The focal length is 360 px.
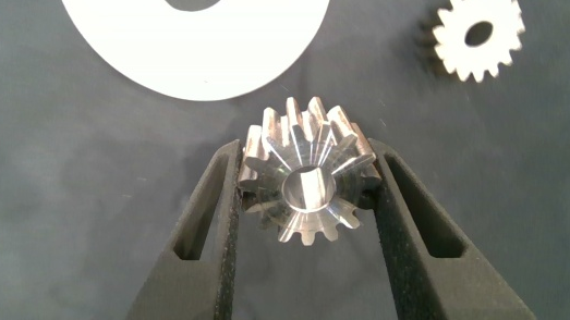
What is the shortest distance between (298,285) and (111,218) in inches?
5.09

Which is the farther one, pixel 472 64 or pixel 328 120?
pixel 472 64

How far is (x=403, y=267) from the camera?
86mm

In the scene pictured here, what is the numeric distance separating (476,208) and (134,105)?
21.6cm

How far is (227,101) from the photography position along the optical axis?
0.657 feet

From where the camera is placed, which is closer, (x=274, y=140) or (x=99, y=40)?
(x=274, y=140)

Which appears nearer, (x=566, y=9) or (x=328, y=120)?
(x=328, y=120)

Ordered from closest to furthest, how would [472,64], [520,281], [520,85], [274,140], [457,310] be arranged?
[457,310], [274,140], [472,64], [520,85], [520,281]

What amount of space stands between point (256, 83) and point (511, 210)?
17.5 cm

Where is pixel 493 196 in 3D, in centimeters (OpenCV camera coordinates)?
(12.7, 2.3, 22.1)

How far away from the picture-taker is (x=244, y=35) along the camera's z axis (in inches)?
7.31

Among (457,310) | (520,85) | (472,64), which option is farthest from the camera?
(520,85)

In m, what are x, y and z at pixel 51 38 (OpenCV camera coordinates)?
(-0.129, -0.067, 0.190)

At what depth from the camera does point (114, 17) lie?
7.15 inches

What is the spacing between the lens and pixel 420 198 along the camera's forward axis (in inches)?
3.70

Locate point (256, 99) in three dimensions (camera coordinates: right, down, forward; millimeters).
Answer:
(-16, -34, 200)

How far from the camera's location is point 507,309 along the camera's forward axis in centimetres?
6.6

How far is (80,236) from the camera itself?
0.731ft

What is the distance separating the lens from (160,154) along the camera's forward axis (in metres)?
0.209

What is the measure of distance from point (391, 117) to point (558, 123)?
0.097m

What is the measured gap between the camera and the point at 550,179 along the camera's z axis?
8.64 inches

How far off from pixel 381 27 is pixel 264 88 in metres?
0.071

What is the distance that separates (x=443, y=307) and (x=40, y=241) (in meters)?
0.248
